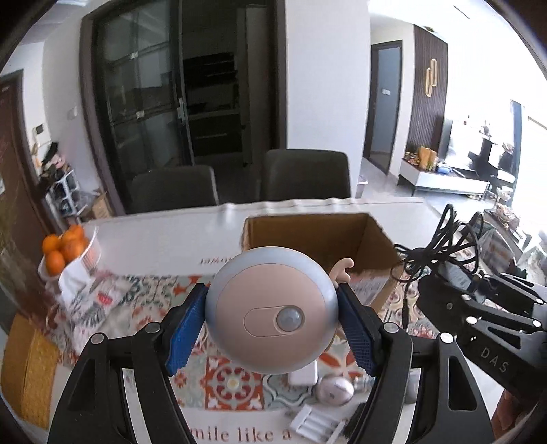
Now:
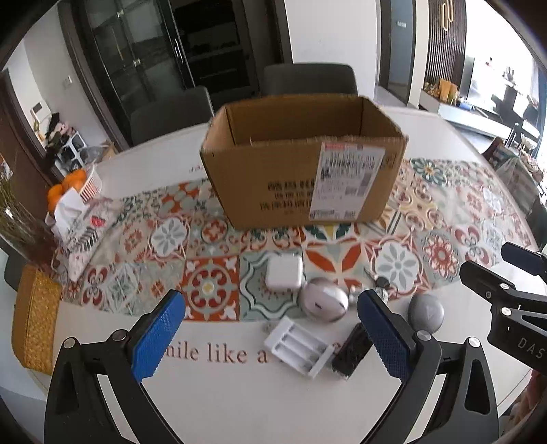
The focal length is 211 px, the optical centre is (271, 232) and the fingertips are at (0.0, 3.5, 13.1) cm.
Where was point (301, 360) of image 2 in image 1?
[319, 434]
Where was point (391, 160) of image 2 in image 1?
[392, 281]
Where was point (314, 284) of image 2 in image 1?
[327, 379]
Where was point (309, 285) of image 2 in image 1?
[323, 380]
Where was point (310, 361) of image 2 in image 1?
[326, 434]
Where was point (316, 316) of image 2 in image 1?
[330, 402]
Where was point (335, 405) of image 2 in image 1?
out of view
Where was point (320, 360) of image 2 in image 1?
[334, 433]
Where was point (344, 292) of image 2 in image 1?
[350, 382]
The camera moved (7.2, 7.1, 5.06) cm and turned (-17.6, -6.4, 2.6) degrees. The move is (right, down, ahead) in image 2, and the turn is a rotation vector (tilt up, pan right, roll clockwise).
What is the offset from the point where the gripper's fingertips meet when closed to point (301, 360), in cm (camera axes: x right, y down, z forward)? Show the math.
In image 1: (319, 434)
Lens distortion: too large to triangulate
Estimated depth: about 21.2 cm
Right of the camera: about 3.6 cm
Down from the camera: about 15.0 cm
Offset = (right, down, depth) - fingertips = (3.6, 15.0, 21.2) - (0.0, 3.5, 13.1) = (3.6, 11.5, 8.1) cm
Between the fingers? no
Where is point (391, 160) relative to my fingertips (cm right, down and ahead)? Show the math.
In image 1: (392, 281)
Lens distortion: too large to triangulate
Estimated depth: about 19.9 cm
Right of the camera: about 13.5 cm
Down from the camera: about -8.1 cm
Offset = (right, down, depth) - fingertips = (13.5, -8.1, 19.9) - (0.0, 3.5, 13.1) = (13.5, -11.6, 6.8) cm
Between the fingers? no
